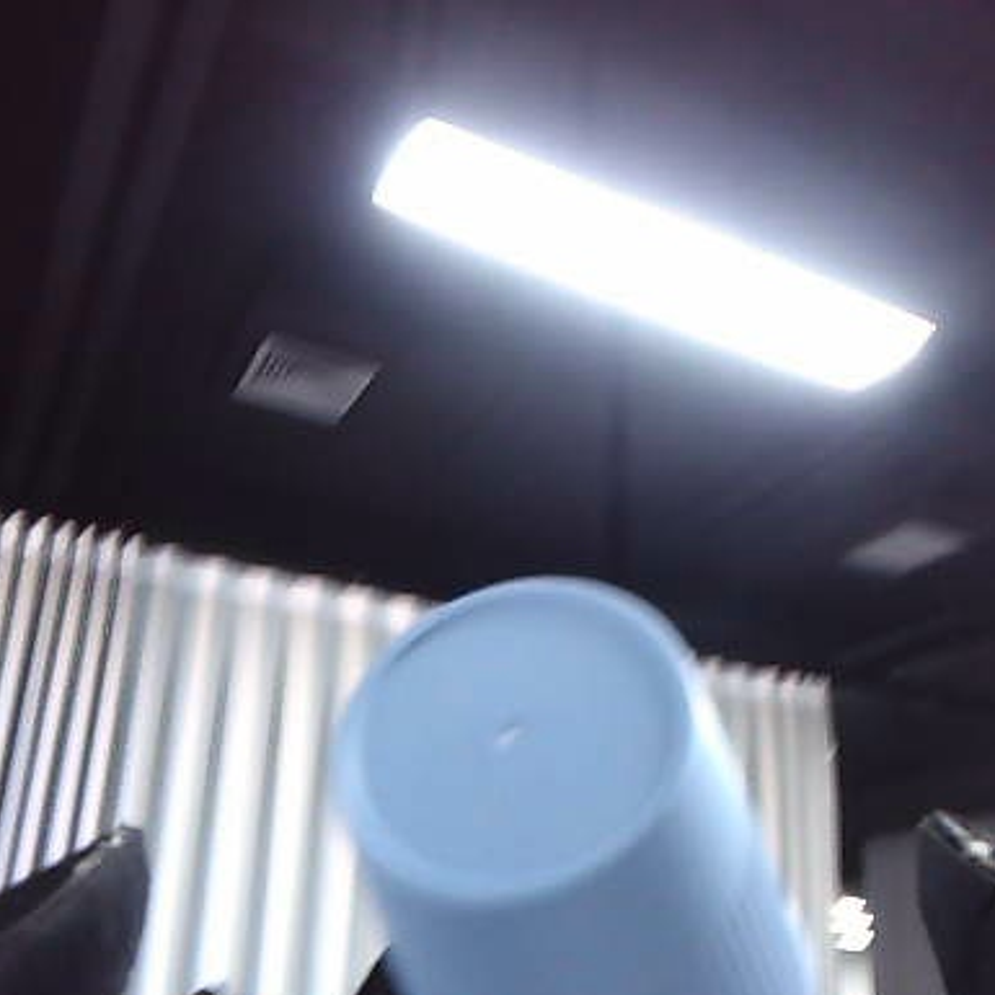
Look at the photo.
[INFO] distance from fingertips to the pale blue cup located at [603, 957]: 3.0 centimetres.
